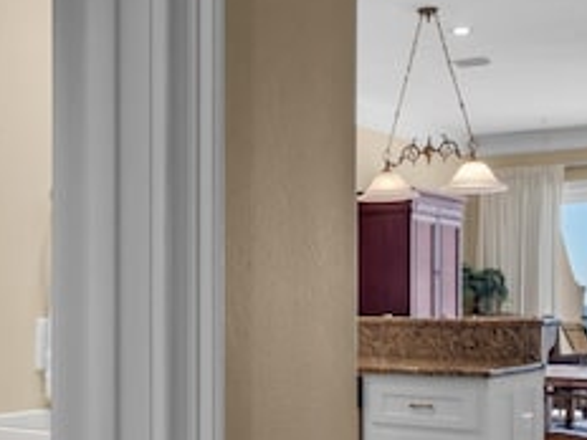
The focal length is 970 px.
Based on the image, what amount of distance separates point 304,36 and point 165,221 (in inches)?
16.6

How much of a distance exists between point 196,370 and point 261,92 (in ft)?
1.23

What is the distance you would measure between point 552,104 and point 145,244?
302 inches

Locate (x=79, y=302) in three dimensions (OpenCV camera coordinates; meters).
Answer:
(-0.23, 0.09, 1.03)

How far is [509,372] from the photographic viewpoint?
358 cm

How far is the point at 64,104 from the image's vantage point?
106 centimetres

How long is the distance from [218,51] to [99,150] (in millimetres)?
166

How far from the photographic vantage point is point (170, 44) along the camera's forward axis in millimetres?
1021

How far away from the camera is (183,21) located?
1030mm

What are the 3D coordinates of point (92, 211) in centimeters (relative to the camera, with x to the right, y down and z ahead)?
(-22, -1, 103)

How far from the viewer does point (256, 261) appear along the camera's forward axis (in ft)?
3.80

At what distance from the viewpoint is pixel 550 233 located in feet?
30.9

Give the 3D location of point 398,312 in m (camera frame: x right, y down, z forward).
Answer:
(0.76, 0.69, 7.30)

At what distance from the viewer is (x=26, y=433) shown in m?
2.03

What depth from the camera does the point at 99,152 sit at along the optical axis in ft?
3.40

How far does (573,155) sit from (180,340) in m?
8.98

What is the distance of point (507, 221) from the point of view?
9585mm
